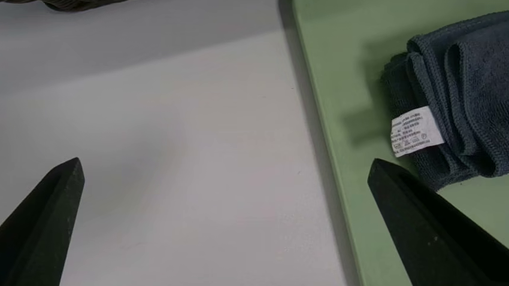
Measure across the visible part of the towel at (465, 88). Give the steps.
True size ≈ 9.7 cm
Edge pixels: (445, 26), (495, 176)
Size in pixels = √((495 − 445)² + (176 − 26)²) = 158 px
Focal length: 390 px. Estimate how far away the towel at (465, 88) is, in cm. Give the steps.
Depth = focal length × true size ÷ size in pixels = 390 × 9.7 ÷ 158 = 23.9 cm
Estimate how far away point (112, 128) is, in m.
0.283
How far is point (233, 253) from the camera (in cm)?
27.5
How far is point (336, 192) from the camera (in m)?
0.275
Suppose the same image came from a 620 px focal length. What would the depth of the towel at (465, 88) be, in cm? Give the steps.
Depth = focal length × true size ÷ size in pixels = 620 × 9.7 ÷ 158 = 38.1 cm
